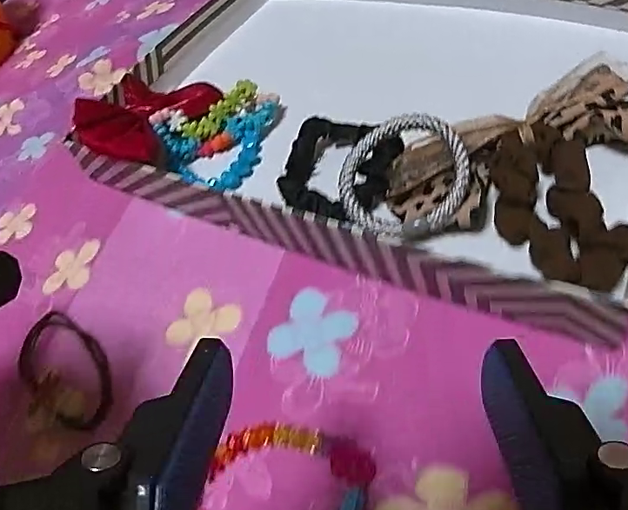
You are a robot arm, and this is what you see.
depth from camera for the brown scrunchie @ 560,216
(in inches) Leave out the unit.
8.0
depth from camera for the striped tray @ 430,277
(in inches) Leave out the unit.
8.0
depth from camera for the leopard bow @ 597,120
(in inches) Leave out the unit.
8.7
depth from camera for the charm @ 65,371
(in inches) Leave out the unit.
9.8
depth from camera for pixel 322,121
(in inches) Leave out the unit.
10.9
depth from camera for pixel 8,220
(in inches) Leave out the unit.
13.6
